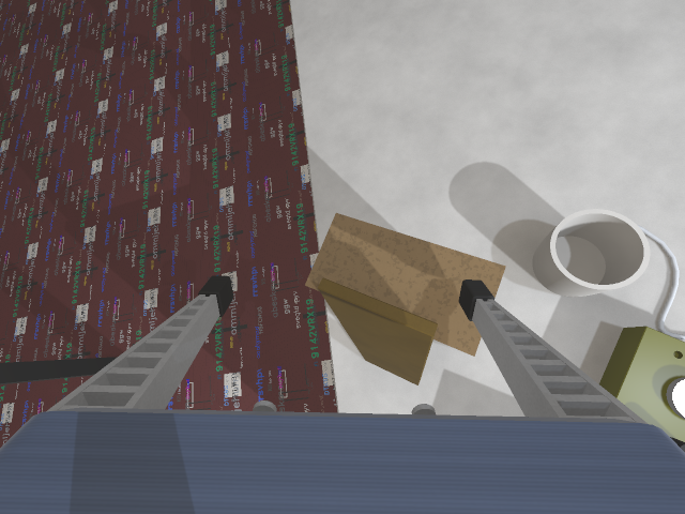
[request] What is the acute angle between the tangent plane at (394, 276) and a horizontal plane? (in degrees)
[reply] ~0 degrees
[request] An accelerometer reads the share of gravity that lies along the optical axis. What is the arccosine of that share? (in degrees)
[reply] ~22 degrees
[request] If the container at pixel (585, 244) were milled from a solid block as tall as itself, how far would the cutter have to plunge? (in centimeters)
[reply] ~5 cm
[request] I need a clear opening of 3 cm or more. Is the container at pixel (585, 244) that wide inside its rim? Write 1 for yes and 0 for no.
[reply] 1
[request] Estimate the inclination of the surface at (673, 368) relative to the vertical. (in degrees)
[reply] ~90 degrees
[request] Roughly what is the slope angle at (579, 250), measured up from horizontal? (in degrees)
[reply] ~0 degrees
